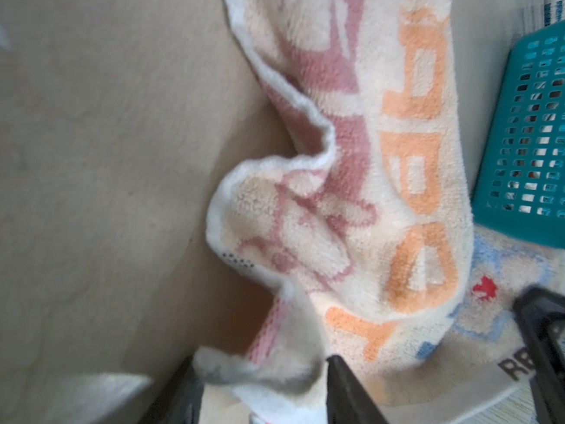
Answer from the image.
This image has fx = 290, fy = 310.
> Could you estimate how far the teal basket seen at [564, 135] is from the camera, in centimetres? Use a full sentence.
The teal basket seen at [564, 135] lies at roughly 29.9 cm from the camera.
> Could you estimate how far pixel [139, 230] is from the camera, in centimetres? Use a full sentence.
Pixel [139, 230] lies at roughly 6.8 cm from the camera.
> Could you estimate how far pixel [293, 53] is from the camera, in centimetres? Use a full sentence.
Pixel [293, 53] lies at roughly 8.3 cm from the camera.
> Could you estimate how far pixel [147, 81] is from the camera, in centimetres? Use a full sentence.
Pixel [147, 81] lies at roughly 6.4 cm from the camera.
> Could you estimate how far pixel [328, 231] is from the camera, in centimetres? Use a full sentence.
Pixel [328, 231] lies at roughly 9.3 cm from the camera.
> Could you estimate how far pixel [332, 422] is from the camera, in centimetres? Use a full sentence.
Pixel [332, 422] lies at roughly 8.7 cm from the camera.
